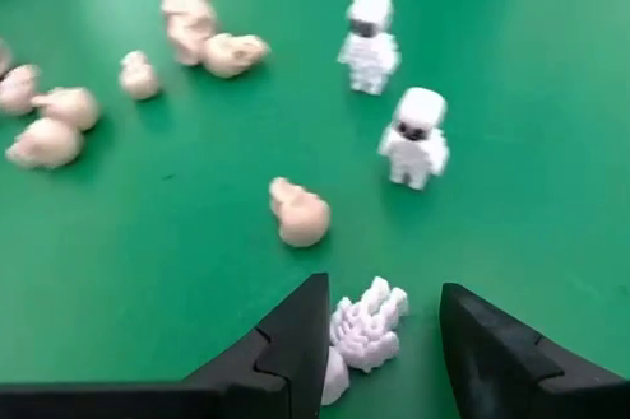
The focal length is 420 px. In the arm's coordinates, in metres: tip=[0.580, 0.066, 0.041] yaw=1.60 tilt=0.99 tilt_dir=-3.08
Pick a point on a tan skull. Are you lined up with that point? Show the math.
Tan skull: pixel (300, 215)
Going straight down, the gripper lands at: (384, 300)
Error right in the image: about -0.022 m
Error up in the image: about 0.021 m
Image right, in the arm's axes = (cos(yaw), sin(yaw)) = (cos(1.60), sin(1.60)) = (-0.029, 1.000)
Image up, in the arm's axes = (-sin(yaw), cos(yaw)) = (-1.000, -0.029)
Move = error right * image right + error up * image up = -0.022 * (-0.029, 1.000) + 0.021 * (-1.000, -0.029) = (-0.020, -0.023) m
New position = tip + move = (0.580, 0.066) + (-0.020, -0.023) = (0.560, 0.043) m
Distance to move = sqrt((-0.020)^2 + (-0.023)^2) = 0.030 m
Lined up (within 0.02 m)? 0.030 >= 0.02, so no
